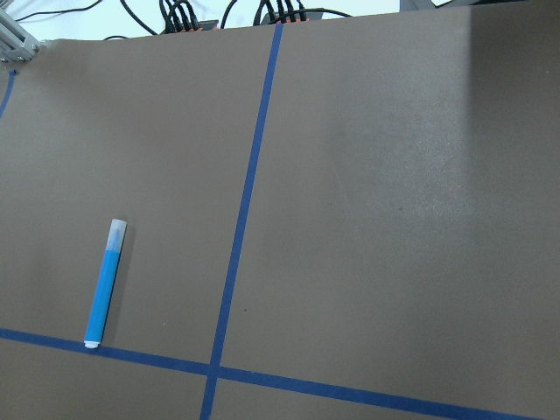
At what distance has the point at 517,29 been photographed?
16.17 inches

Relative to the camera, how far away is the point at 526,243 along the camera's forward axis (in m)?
0.340

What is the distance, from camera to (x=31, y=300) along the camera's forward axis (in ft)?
1.476

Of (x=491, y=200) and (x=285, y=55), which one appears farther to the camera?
(x=285, y=55)

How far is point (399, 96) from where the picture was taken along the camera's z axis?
419mm

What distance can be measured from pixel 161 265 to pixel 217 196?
9.3cm

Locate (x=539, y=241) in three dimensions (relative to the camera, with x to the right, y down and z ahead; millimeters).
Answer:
(217, 28, 338)

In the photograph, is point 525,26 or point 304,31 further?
point 304,31

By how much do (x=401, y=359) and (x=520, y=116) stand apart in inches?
9.83

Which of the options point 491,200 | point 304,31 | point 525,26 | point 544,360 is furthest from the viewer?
point 304,31

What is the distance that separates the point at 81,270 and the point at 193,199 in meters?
0.148

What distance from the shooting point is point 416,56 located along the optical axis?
43.0 centimetres

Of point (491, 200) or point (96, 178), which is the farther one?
point (96, 178)

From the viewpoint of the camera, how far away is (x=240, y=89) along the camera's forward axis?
1.565 ft

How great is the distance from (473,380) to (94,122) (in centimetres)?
50.6

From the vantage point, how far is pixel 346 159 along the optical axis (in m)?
0.410

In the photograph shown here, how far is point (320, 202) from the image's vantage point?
40.1cm

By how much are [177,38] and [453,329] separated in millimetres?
473

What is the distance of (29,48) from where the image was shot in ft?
1.894

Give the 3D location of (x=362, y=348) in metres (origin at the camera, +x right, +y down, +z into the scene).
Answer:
(0.070, 0.120, 0.345)

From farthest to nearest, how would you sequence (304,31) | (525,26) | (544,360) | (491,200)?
(304,31), (525,26), (491,200), (544,360)

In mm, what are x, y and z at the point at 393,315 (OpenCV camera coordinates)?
(97, 92, 348)

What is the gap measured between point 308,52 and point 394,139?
0.154m
